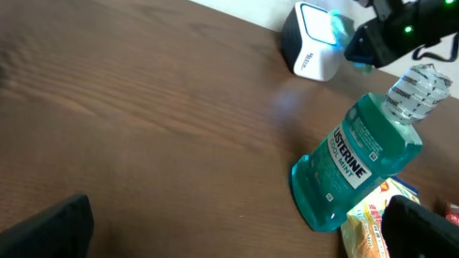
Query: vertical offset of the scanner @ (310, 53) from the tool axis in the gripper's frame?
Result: 72 millimeters down
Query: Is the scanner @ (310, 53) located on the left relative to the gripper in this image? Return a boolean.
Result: False
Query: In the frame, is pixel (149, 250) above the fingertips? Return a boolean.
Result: False
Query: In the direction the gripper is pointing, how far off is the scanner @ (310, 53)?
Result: Roughly 415 millimeters
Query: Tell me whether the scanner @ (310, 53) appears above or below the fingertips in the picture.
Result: Above
